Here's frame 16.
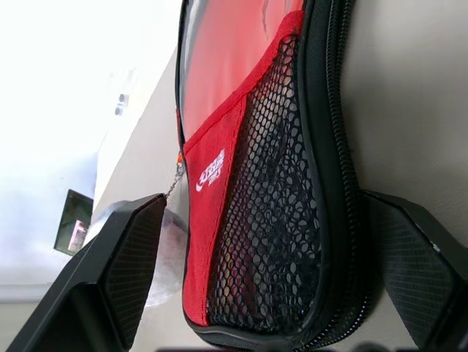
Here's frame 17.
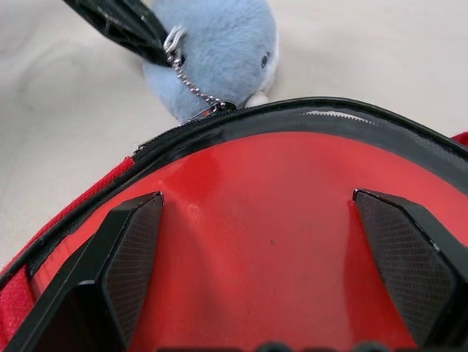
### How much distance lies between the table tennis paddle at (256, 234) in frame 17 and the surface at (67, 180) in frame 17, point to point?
Roughly 10.0 centimeters

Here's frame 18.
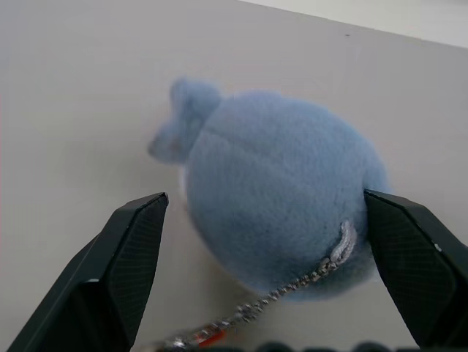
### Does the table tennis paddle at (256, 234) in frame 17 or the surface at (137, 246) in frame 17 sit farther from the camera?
The table tennis paddle at (256, 234) in frame 17

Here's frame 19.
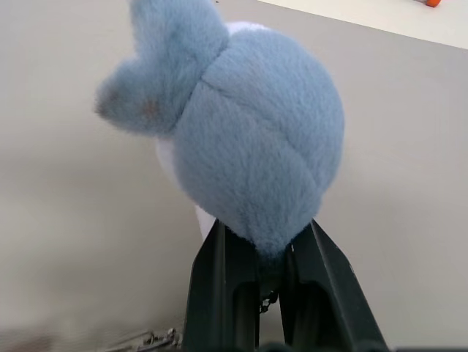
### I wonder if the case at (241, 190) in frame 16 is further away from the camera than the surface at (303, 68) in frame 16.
Yes

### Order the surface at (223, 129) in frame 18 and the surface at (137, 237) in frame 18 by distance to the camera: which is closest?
The surface at (137, 237) in frame 18

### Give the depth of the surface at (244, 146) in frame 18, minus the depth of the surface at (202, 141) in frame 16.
-9.5 centimeters

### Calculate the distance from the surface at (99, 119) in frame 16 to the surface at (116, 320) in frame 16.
Roughly 79.3 centimeters

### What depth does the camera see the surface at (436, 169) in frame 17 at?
Roughly 11.9 centimeters

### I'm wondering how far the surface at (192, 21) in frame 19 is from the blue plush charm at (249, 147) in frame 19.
Roughly 3.0 centimeters

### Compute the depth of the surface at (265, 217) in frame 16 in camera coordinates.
Roughly 10.9 centimeters

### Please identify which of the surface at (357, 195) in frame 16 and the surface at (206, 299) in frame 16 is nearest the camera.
The surface at (357, 195) in frame 16

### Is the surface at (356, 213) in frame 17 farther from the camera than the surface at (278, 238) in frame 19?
Yes

